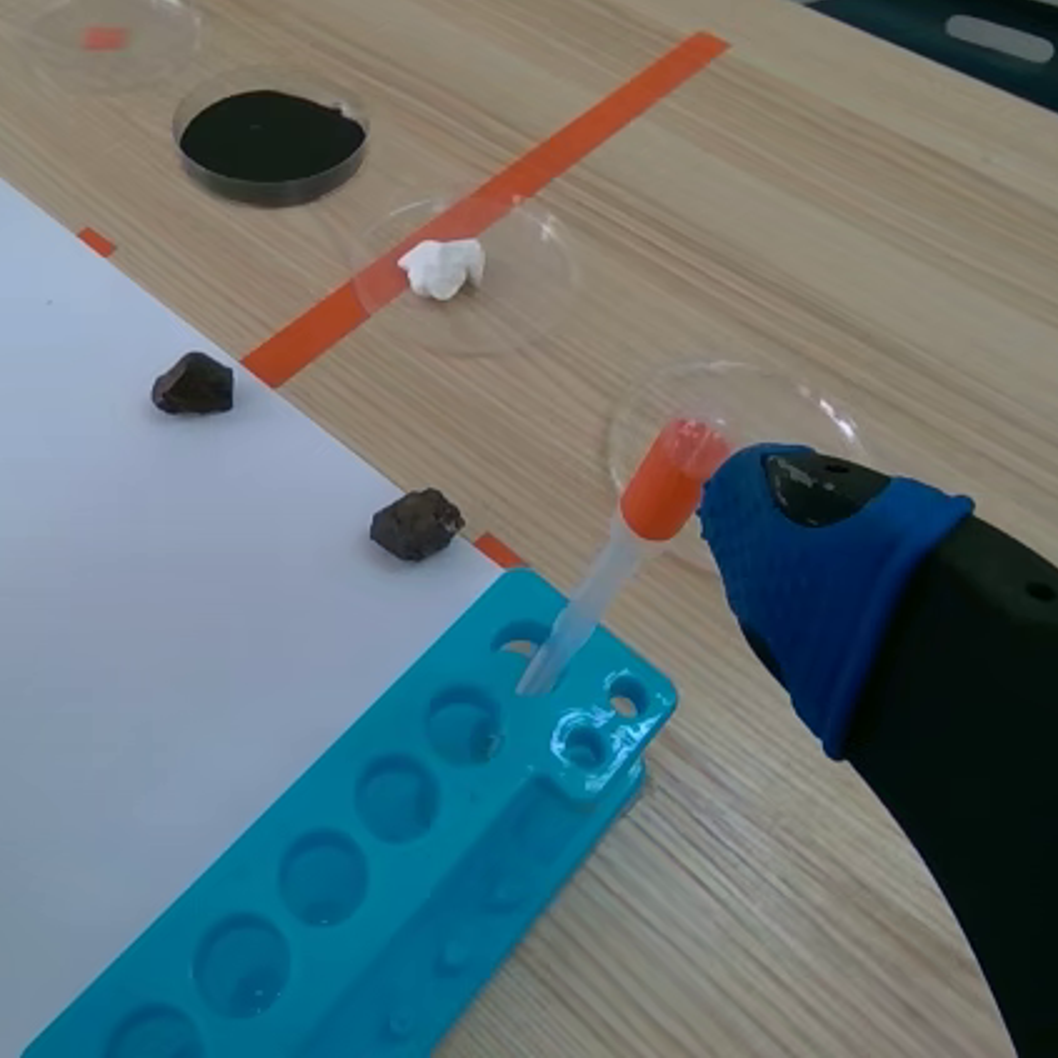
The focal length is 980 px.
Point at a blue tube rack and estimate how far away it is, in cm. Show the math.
Position in the image: (358, 914)
Edge pixels: (279, 800), (471, 993)
Size in the image = sqrt((471 - 279)^2 + (993 - 800)^2) = 272 px
Real size: about 6.7 cm
Distance = focal length * real size / size in the image = 980 * 6.7 / 272 = 24.1 cm
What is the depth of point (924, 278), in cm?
41.3
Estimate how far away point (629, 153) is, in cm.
45.8
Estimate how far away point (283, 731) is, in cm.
28.9
